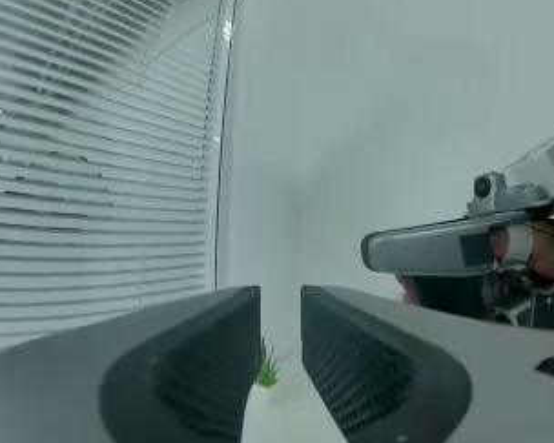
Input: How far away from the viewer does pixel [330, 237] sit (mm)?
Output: 749 millimeters, roughly.
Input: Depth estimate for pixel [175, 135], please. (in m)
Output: That's 0.532 meters.
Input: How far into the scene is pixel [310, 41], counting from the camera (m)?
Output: It's 0.736 meters away.
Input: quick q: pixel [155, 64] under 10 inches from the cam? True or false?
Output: false
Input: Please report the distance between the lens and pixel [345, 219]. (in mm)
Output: Estimated at 720 millimeters.
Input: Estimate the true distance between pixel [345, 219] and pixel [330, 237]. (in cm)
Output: Close to 6.6 centimeters.
